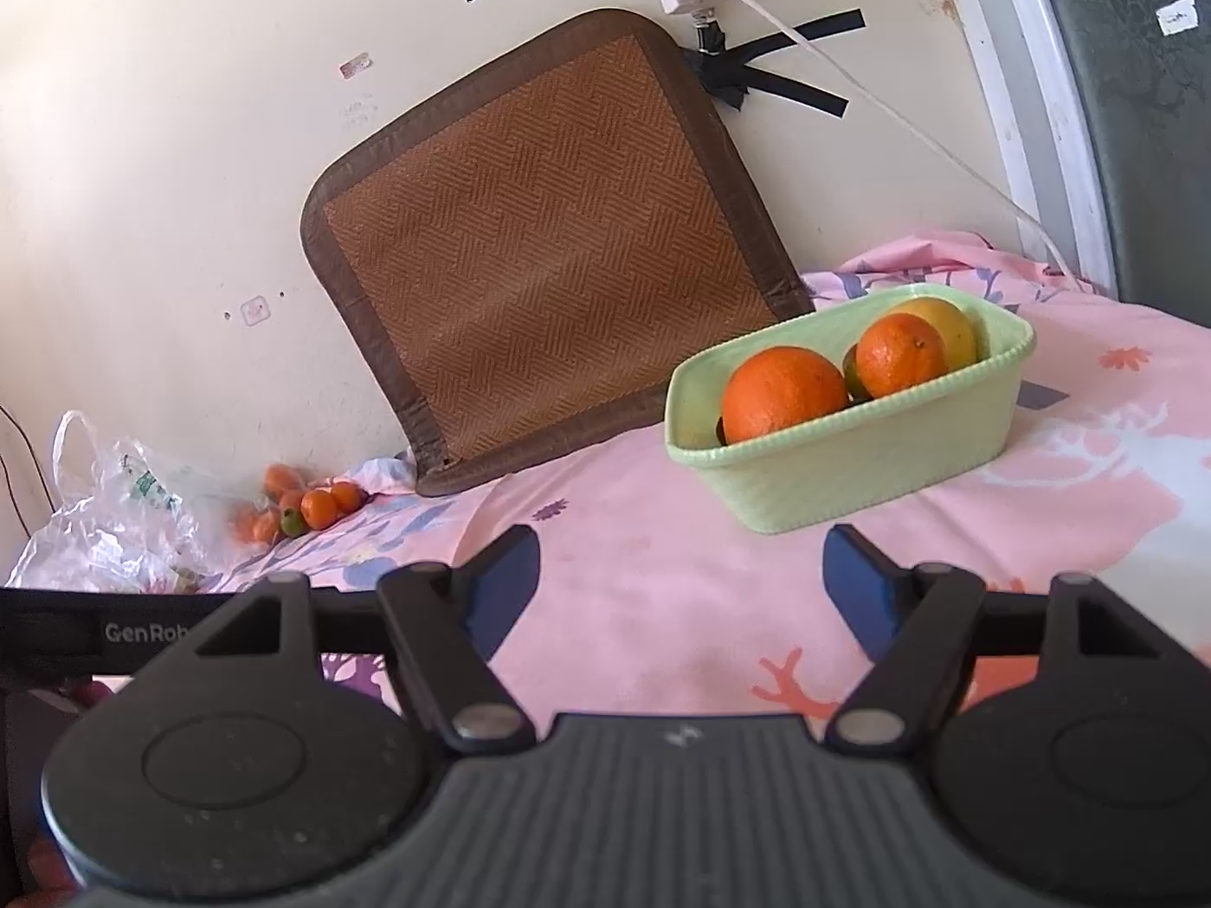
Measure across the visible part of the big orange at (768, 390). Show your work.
Actual span ≈ 5.4 cm
Edges: (721, 406), (836, 368)
Apparent span = √((836 − 721)² + (406 − 368)²) = 121 px
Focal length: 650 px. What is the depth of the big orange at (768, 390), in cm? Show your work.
Depth = focal length × actual span ÷ apparent span = 650 × 5.4 ÷ 121 = 29.0 cm
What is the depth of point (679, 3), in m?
0.456
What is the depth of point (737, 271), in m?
0.537
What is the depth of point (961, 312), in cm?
29.8
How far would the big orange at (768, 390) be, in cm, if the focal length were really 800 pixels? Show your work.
Depth = focal length × actual span ÷ apparent span = 800 × 5.4 ÷ 121 = 35.7 cm
